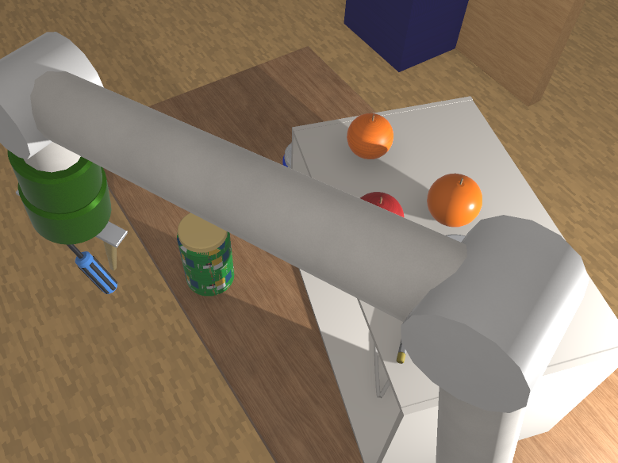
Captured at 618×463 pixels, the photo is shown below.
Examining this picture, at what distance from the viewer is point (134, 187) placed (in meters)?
1.224

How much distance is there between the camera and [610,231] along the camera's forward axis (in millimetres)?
2165

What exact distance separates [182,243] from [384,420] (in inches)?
16.83

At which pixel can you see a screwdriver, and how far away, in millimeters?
[94, 270], 748 millimeters

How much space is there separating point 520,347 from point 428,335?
1.72 inches

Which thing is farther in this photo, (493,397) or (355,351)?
(355,351)

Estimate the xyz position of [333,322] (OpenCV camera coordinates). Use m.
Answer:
(0.043, 0.158, 1.050)

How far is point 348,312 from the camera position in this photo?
1.063m

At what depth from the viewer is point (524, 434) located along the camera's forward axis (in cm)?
92.9

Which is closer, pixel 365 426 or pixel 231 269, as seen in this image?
pixel 365 426

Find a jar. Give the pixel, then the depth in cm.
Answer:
[205,255], 97.4 cm

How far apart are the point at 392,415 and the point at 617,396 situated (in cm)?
38.1

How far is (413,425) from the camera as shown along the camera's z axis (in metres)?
0.703

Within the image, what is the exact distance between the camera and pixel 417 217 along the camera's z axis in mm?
825

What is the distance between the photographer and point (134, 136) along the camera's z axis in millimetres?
387

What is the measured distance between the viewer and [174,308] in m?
1.907

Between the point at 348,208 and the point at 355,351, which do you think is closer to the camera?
the point at 348,208

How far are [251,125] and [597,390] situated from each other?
2.813 ft

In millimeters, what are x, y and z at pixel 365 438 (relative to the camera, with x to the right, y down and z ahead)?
(87, 320, 933)
